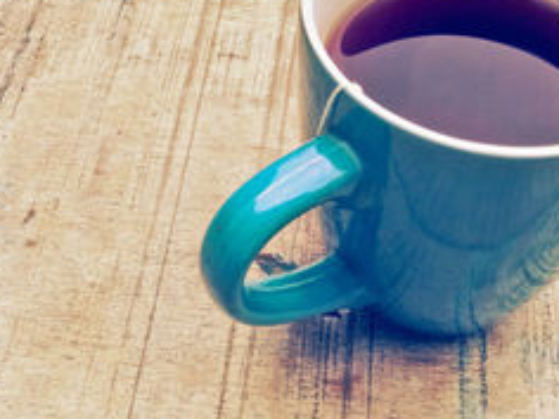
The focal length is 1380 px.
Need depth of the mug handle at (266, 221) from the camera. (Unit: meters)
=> 0.305m from the camera.
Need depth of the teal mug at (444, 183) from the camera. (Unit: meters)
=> 0.308m from the camera.
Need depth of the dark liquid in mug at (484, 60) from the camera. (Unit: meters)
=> 0.361m from the camera.
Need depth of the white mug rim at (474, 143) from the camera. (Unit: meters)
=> 0.304m from the camera.
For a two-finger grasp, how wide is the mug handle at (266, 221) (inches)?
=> It's about 1.5in across.
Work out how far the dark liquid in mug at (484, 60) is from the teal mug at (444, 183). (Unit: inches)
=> Around 2.5in, point to point.
